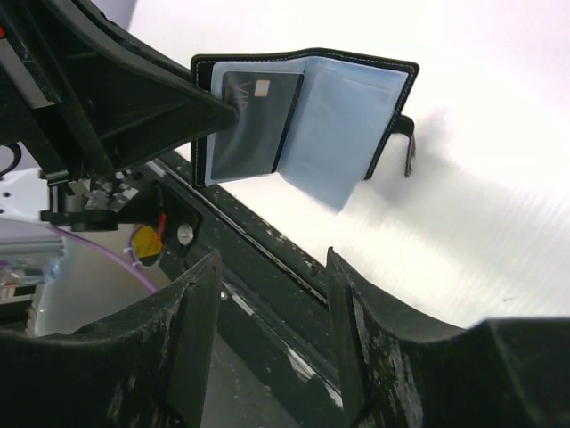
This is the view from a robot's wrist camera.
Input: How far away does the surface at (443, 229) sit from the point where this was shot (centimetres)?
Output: 28.3cm
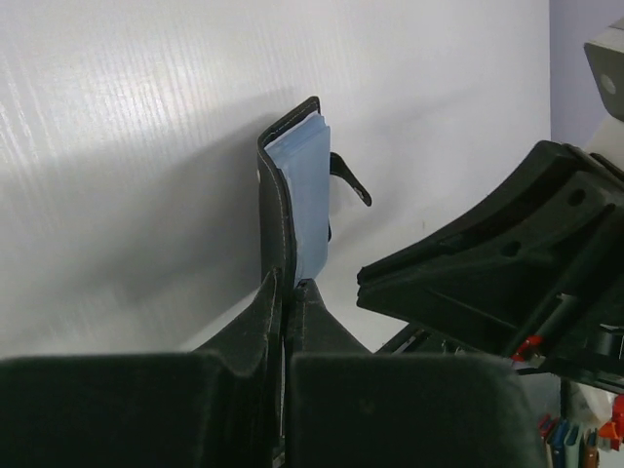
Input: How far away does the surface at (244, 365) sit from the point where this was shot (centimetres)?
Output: 6.8cm
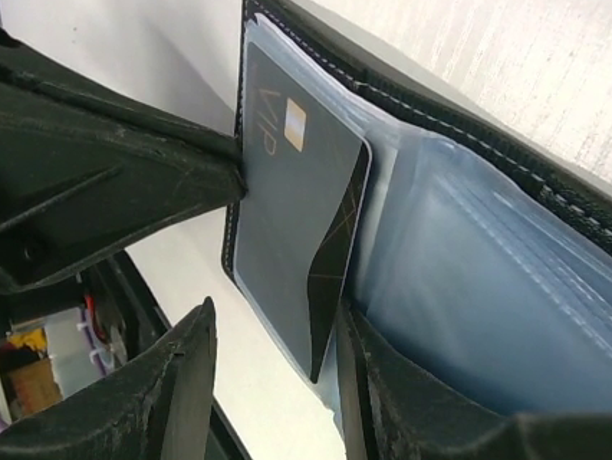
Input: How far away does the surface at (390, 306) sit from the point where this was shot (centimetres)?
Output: 12.7cm
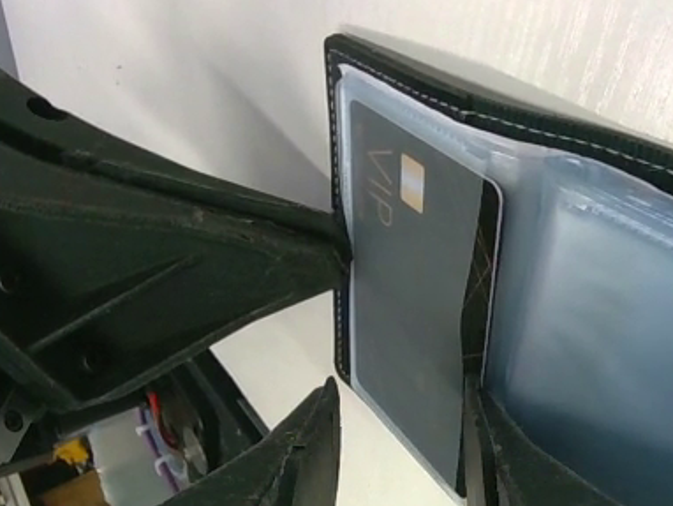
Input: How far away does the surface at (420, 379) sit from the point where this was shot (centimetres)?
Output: 16.8cm
